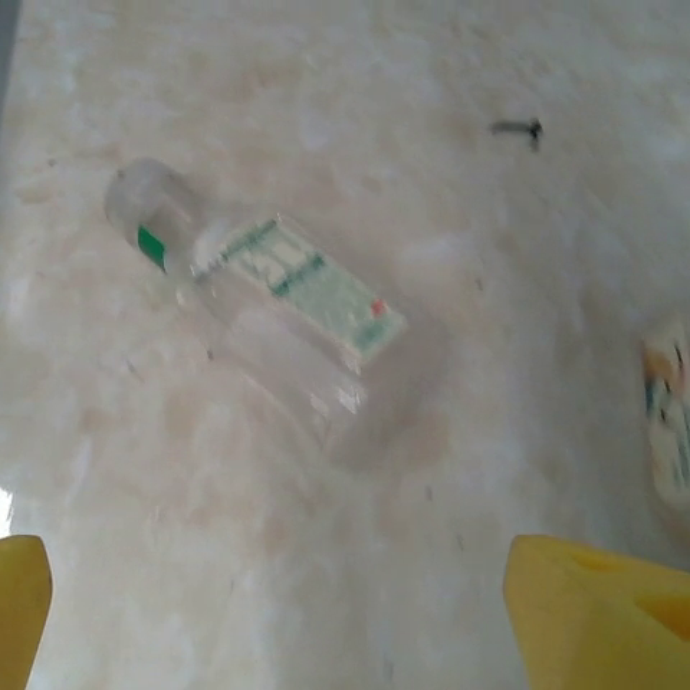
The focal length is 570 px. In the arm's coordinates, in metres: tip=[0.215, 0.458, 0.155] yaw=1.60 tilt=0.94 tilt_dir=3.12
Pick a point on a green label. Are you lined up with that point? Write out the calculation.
Green label: at (268, 255)
Spot straight below the gripper: (255, 612)
Error right in the image ≈ 0.003 m
Error up in the image ≈ 0.121 m
Image right, in the arm's axes = (cos(yaw), sin(yaw)) = (cos(1.60), sin(1.60)) = (-0.029, 1.000)
Image up, in the arm's axes = (-sin(yaw), cos(yaw)) = (-1.000, -0.029)
Move = error right × image right + error up × image up = 0.003 × (-0.029, 1.000) + 0.121 × (-1.000, -0.029) = (-0.121, -0.001) m
Goal = tip + move = (0.215, 0.458) + (-0.121, -0.001) = (0.094, 0.457) m
Distance to move = √((-0.121)² + (-0.001)²) = 0.121 m
Lined up (within 0.02 m)? 0.121 ≥ 0.02, so no
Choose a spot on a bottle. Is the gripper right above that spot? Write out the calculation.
Bottle: at (335, 345)
Spot straight below the gripper: (255, 612)
Error right in the image ≈ 0.025 m
Error up in the image ≈ 0.080 m
Image right, in the arm's axes = (cos(yaw), sin(yaw)) = (cos(1.60), sin(1.60)) = (-0.029, 1.000)
Image up, in the arm's axes = (-sin(yaw), cos(yaw)) = (-1.000, -0.029)
Move = error right × image right + error up × image up = 0.025 × (-0.029, 1.000) + 0.080 × (-1.000, -0.029) = (-0.081, 0.023) m
Goal = tip + move = (0.215, 0.458) + (-0.081, 0.023) = (0.134, 0.481) m
Distance to move = √((-0.081)² + 0.023²) = 0.084 m
Lined up (within 0.02 m)? 0.084 ≥ 0.02, so no
